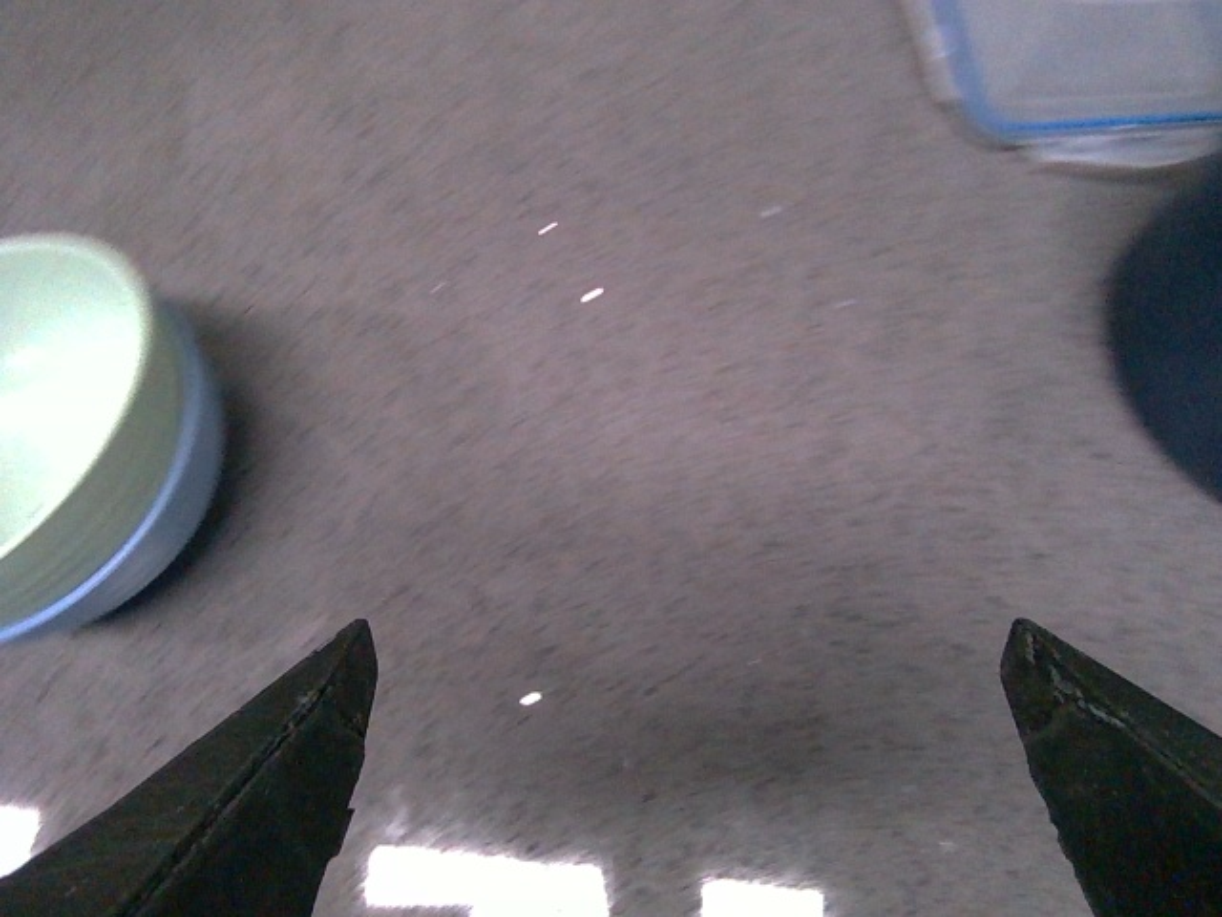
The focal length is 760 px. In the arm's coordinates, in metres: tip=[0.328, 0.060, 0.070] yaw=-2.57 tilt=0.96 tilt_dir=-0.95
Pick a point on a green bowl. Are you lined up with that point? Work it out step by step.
Green bowl: at (90, 386)
Going straight down, the gripper lands at: (666, 748)
Offset right in the image ≈ -0.205 m
Offset up in the image ≈ 0.115 m
Image right, in the arm's axes = (cos(yaw), sin(yaw)) = (cos(-2.57), sin(-2.57)) = (-0.841, -0.541)
Image up, in the arm's axes = (-sin(yaw), cos(yaw)) = (0.541, -0.841)
Move = offset right * image right + offset up * image up = -0.205 * (-0.841, -0.541) + 0.115 * (0.541, -0.841) = (0.235, 0.014) m
New position = tip + move = (0.328, 0.060) + (0.235, 0.014) = (0.563, 0.074) m
Length of the move = sqrt(0.235^2 + 0.014^2) = 0.235 m
Lined up (within 0.02 m)? 0.235 >= 0.02, so no
